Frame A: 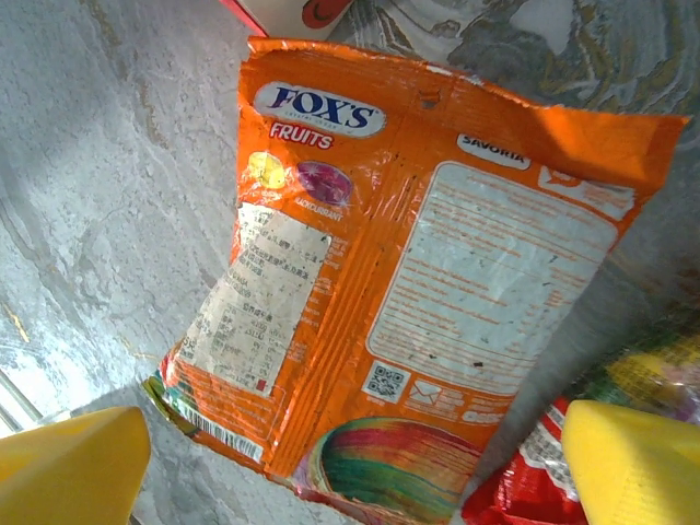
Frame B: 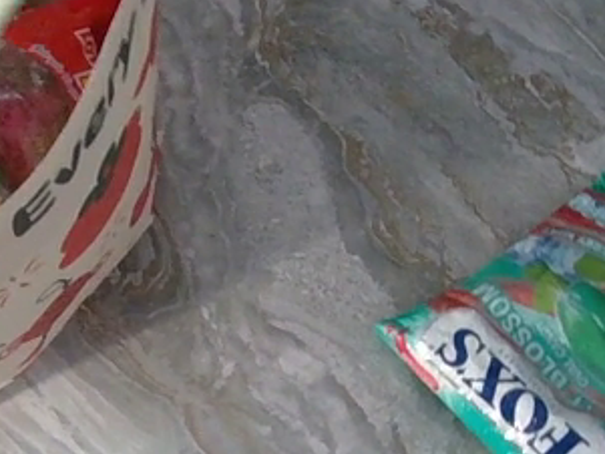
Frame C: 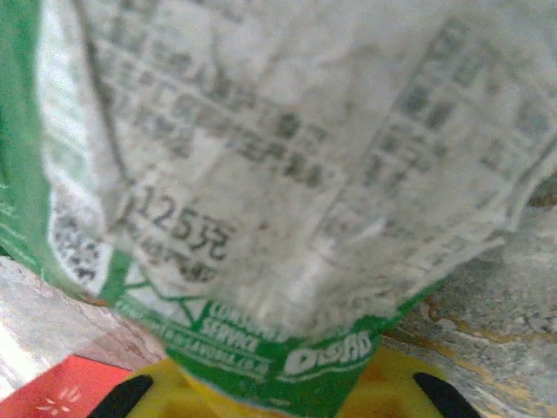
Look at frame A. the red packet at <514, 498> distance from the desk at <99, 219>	216 mm
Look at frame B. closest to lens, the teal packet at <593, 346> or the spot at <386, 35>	the teal packet at <593, 346>
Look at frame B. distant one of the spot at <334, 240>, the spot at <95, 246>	the spot at <334, 240>
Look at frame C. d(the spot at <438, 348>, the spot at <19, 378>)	400 mm
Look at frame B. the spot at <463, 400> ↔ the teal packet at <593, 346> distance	64 mm
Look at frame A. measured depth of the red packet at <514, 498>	139 mm
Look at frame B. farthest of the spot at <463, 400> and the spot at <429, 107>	the spot at <429, 107>
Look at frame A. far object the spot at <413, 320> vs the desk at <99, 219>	the desk at <99, 219>
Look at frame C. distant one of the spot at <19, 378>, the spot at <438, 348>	the spot at <19, 378>
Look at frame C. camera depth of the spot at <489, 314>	68 mm
